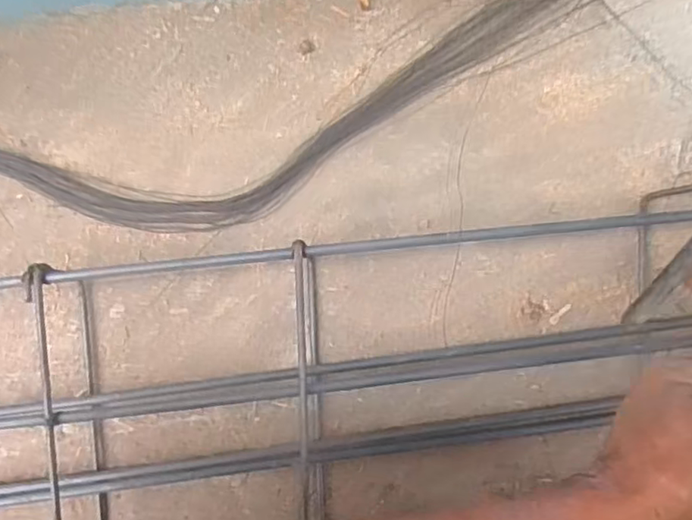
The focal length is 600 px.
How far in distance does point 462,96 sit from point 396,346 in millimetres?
228

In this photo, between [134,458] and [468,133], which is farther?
[468,133]

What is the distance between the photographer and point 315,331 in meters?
0.521

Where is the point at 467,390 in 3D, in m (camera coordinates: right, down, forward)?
(0.103, 0.113, 0.523)

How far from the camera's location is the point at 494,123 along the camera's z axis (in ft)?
1.823

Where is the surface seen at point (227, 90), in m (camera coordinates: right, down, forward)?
(-0.110, -0.154, 0.555)

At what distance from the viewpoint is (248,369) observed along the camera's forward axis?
0.521 metres

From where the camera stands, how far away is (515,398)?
52.4 centimetres

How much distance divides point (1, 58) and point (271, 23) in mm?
253

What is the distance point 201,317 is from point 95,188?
15.3 cm

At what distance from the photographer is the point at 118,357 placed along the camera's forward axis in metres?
0.518

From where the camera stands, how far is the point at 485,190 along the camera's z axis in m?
0.548

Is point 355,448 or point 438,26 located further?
point 438,26

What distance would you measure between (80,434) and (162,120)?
29.3 centimetres

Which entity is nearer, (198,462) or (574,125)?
(198,462)

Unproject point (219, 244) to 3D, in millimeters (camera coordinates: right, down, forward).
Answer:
(-114, -13, 530)

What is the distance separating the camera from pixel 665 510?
0.916 feet

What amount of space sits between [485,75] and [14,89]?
16.90 inches

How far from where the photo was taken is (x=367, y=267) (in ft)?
1.749

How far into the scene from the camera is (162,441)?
0.504 meters

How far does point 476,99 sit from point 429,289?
6.83 inches
